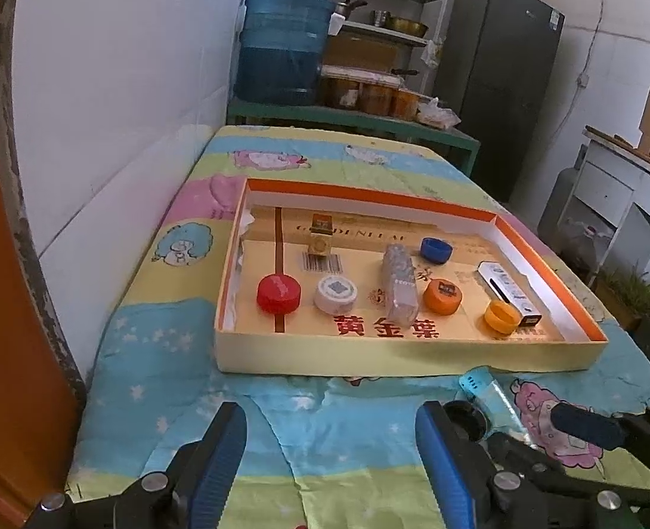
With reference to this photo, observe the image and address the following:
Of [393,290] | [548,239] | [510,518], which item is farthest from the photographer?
[548,239]

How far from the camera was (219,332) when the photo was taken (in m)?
0.177

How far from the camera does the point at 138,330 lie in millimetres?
210

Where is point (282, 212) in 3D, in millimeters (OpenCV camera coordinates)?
(-44, -55, 378)

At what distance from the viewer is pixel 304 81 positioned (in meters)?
1.008

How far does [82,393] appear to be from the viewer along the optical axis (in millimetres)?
171

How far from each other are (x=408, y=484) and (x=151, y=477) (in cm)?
13.1

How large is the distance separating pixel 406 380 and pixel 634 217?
144.6cm

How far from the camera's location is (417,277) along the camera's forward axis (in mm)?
305

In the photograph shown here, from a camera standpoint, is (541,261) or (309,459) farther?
(541,261)

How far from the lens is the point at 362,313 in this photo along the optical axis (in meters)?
0.257

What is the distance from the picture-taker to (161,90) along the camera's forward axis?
1.008 feet

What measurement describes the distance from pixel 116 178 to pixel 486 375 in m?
0.287

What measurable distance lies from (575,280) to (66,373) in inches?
20.51

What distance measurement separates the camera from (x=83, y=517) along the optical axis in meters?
0.056

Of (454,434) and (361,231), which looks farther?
(361,231)

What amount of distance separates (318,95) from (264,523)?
3.732 ft

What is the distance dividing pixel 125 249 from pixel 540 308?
1.214ft

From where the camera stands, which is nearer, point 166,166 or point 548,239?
point 166,166

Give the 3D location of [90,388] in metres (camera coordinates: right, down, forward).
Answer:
(-0.138, 0.067, 0.173)

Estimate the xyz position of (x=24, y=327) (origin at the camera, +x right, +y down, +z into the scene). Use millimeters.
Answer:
(-137, 23, 122)

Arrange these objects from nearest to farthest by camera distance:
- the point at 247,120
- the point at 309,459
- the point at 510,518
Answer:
the point at 510,518, the point at 309,459, the point at 247,120

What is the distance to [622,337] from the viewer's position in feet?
0.993
